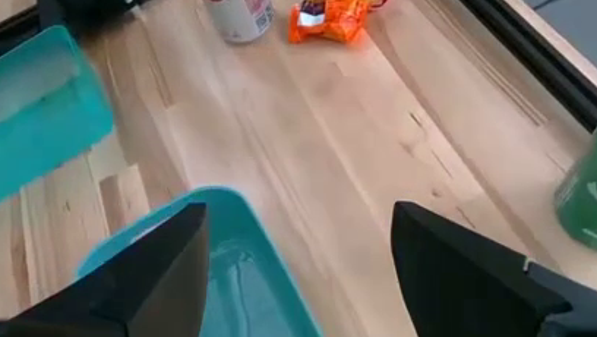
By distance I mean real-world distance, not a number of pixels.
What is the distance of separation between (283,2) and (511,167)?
11.65 inches

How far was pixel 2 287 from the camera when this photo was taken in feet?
1.428

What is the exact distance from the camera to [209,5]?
18.06 inches

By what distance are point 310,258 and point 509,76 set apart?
0.781 feet

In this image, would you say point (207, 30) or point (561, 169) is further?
point (207, 30)

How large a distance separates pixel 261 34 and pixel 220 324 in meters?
0.297

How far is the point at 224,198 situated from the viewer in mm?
364

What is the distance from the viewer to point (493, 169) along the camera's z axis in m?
0.398

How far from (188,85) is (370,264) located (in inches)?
10.52

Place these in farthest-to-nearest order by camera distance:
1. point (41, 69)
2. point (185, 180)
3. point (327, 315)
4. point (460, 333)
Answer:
point (41, 69)
point (185, 180)
point (327, 315)
point (460, 333)

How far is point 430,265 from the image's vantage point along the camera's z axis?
0.089 m

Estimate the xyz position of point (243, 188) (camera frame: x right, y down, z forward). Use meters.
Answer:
(-0.051, 0.018, 0.433)

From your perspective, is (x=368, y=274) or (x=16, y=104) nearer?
(x=368, y=274)

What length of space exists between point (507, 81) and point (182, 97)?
315 millimetres

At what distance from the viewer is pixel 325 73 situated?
47.2cm

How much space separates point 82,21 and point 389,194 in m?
0.423

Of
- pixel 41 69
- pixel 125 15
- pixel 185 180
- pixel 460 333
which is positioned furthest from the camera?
pixel 125 15

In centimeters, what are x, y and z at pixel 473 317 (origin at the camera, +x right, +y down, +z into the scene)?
(2.7, 2.3, 7.7)

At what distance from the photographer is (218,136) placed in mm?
464

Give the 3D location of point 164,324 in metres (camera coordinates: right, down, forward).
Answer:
(-0.021, 0.024, 0.073)

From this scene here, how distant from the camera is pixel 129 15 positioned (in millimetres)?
570

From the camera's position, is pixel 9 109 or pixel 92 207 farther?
pixel 9 109

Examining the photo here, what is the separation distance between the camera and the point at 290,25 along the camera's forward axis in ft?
1.620
